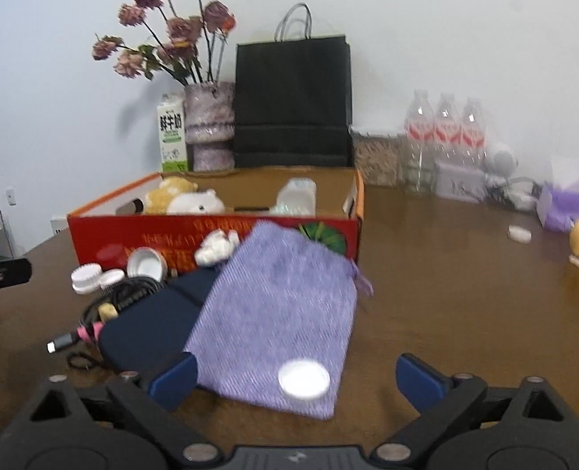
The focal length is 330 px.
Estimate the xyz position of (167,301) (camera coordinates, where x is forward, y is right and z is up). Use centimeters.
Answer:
(22.1, -8.8, -4.6)

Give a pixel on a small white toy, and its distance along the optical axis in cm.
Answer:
(216, 246), 26.5 cm

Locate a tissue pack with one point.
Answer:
(572, 206)

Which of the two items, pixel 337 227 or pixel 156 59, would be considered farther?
pixel 156 59

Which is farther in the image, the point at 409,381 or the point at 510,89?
the point at 510,89

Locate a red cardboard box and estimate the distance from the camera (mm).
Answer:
[121, 229], 314 mm

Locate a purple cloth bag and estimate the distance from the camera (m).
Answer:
[285,308], 0.218 m

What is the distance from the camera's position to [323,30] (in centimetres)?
68.8

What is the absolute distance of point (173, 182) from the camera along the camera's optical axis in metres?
0.48

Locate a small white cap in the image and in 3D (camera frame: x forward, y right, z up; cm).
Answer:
(519, 233), at (42.0, 35.5, 1.4)

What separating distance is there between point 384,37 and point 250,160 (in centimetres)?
43.9

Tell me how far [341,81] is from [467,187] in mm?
335

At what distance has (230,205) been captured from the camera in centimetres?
53.6

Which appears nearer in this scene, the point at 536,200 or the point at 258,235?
the point at 258,235

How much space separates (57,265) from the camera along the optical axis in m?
0.38

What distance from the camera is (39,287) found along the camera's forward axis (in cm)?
32.3

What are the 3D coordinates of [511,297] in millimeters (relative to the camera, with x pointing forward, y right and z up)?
(275, 226, -57)

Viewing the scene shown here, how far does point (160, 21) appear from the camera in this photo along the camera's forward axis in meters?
0.77

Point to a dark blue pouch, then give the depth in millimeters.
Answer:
(148, 326), 199 millimeters

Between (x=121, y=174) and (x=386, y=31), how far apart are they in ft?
2.96

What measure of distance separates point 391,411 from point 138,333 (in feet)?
0.55

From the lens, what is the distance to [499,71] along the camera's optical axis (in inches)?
23.48

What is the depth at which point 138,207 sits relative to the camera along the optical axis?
1.508ft
